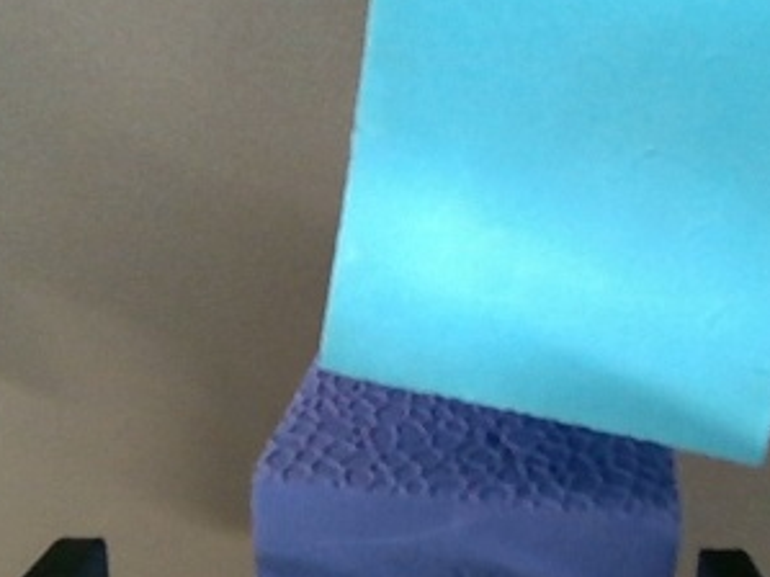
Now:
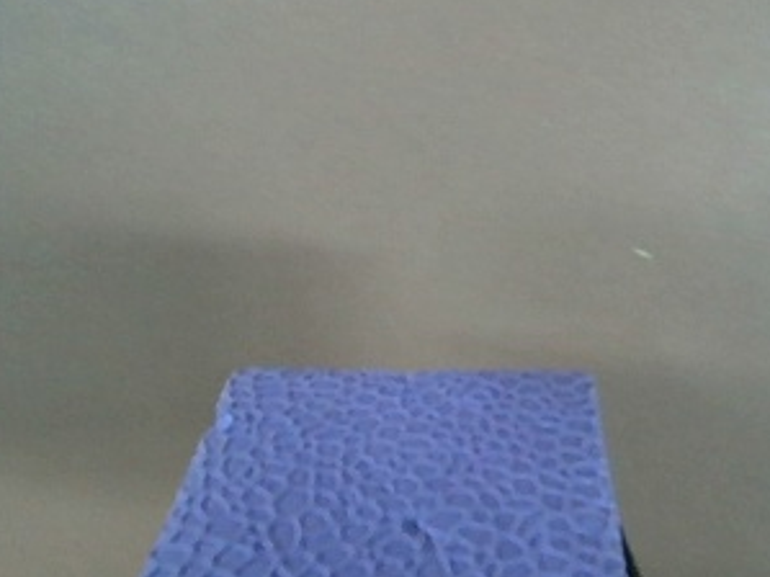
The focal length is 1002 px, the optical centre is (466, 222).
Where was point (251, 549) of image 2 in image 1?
moved
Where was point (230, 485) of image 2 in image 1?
moved
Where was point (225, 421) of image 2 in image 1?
moved
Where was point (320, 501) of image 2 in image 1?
moved
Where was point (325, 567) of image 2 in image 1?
moved
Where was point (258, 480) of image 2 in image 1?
moved
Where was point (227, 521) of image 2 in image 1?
moved
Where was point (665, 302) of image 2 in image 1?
out of view
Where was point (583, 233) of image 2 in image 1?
out of view
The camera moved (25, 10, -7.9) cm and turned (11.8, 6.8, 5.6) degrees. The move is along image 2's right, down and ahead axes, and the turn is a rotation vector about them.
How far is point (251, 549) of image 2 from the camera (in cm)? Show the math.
In image 1: it moved, so can't triangulate
Depth by eye ≈ 12.1 cm
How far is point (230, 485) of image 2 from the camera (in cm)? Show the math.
In image 1: it moved, so can't triangulate
Depth by eye ≈ 13.1 cm
